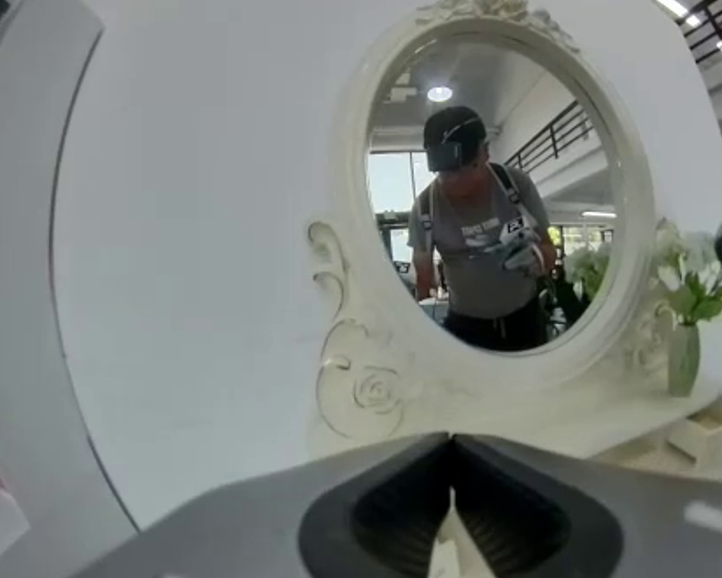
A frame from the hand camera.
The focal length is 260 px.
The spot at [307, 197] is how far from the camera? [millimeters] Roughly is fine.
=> 346
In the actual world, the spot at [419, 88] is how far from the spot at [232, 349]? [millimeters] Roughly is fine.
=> 474
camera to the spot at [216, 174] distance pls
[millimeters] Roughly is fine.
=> 373
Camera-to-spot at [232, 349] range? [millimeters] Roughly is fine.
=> 379
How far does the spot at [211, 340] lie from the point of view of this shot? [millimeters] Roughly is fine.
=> 384
